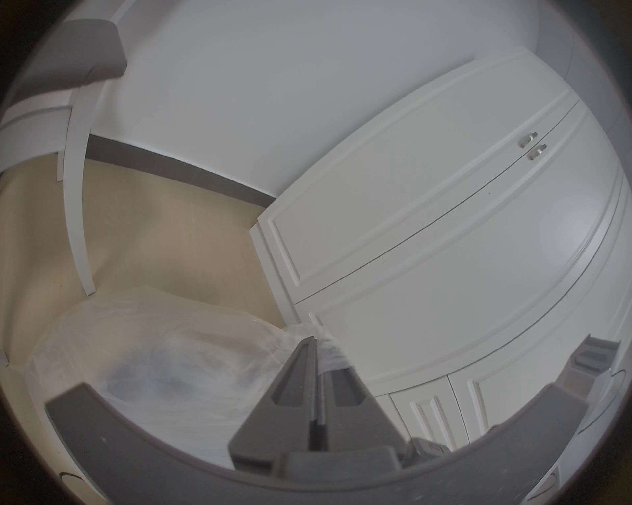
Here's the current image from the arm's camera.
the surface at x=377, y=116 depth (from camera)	18 in
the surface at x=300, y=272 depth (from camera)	23 in
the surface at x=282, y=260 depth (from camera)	25 in
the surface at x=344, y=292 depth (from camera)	20 in
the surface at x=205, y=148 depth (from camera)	20 in
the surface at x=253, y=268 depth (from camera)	26 in
